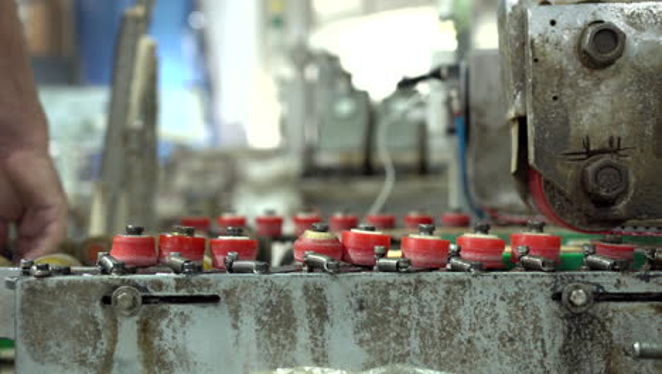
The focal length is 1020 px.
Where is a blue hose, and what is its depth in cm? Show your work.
Location: (464, 166)
Edge pixels: (457, 115), (475, 216)
Span in the image = √((475 − 457)² + (216 − 115)²) = 103 px
Real span ≈ 14.8 cm
Distance from the camera = focal length × real span / span in the image = 1020 × 14.8 / 103 = 146.6 cm
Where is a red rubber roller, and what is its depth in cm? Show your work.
Location: (318, 242)
Edge pixels: (294, 242), (341, 244)
Span in the image = √((341 − 294)² + (244 − 242)²) = 47 px
Real span ≈ 4.4 cm
Distance from the camera = focal length × real span / span in the image = 1020 × 4.4 / 47 = 95.5 cm
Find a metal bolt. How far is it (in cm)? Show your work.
Location: (601, 44)
Edge pixels: (586, 65), (616, 26)
Span in the image = √((616 − 586)² + (65 − 26)²) = 49 px
Real span ≈ 4.6 cm
Distance from the camera = focal length × real span / span in the image = 1020 × 4.6 / 49 = 95.8 cm
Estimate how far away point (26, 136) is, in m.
1.217
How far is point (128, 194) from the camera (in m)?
1.930
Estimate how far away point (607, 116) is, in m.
0.963
